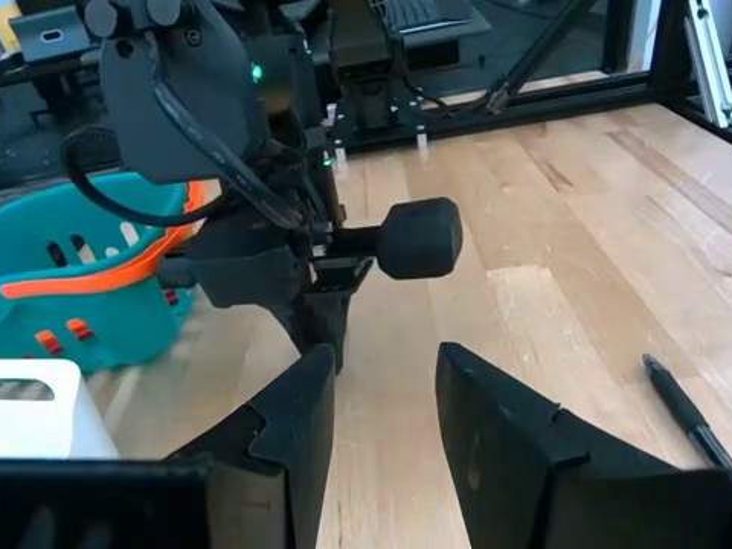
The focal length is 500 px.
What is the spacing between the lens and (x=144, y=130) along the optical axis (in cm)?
19.3

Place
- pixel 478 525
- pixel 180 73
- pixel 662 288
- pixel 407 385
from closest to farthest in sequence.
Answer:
pixel 478 525
pixel 180 73
pixel 407 385
pixel 662 288

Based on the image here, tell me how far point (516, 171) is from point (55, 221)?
458 mm

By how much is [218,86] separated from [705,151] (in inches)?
20.50

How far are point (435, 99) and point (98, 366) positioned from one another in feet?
1.795

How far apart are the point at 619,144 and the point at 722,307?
0.283 metres

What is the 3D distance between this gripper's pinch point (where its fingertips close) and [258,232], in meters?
0.143

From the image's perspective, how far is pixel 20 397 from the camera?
0.936 ft

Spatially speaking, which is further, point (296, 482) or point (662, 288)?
point (662, 288)

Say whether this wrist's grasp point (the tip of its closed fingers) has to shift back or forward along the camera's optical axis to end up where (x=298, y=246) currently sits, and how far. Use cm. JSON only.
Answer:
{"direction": "forward", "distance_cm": 12.6}

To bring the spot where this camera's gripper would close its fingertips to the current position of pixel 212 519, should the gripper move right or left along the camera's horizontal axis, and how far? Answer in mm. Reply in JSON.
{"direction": "left", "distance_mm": 16}

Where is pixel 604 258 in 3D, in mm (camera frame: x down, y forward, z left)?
(-12, 393, -186)

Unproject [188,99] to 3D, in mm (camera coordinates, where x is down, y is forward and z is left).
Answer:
(-68, 188, 69)

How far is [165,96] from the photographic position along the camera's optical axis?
17.7 centimetres

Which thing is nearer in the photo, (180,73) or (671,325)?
(180,73)

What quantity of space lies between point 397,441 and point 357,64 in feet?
1.490

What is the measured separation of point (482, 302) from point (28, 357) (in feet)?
1.065

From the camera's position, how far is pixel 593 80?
2.256 feet

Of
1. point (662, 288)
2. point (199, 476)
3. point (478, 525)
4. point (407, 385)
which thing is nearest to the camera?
point (199, 476)

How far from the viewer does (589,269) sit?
0.385 meters

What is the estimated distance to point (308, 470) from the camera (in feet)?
0.228

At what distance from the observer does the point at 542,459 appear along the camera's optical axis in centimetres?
6.2

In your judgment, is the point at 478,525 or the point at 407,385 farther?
the point at 407,385

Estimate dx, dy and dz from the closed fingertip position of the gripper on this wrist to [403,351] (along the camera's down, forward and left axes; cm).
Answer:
(3.3, 23.3, -2.0)

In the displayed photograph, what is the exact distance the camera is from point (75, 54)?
152.0 centimetres

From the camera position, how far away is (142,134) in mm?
194

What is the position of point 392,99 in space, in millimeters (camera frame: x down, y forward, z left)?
(-232, 660, -35)
